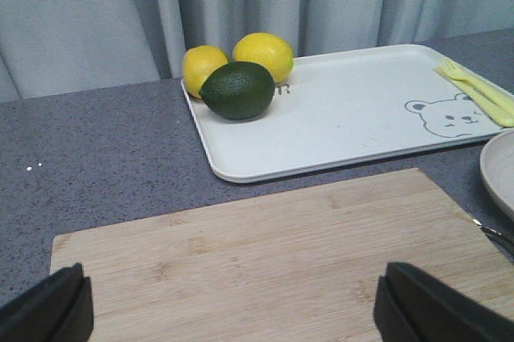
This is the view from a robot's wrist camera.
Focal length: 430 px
> Is the cutting board at pixel [233, 305] at a smaller or larger distance from the camera than the plate at pixel [497, 156]? Select closer or farther.
(1) closer (2) farther
1
> How should the gripper move laterally to back off from the plate at pixel [497, 156]: to the right or to the left?
(1) left (2) right
1
> To get the plate at pixel [497, 156] to the cutting board at pixel [233, 305], which way does it have to go in the frame: down or up?
(1) down (2) up
1
> For a robot that picked up the cutting board at pixel [233, 305], which way would it carry it to reach the plate at pixel [497, 156], left or right in the frame?
(1) right (2) left
1
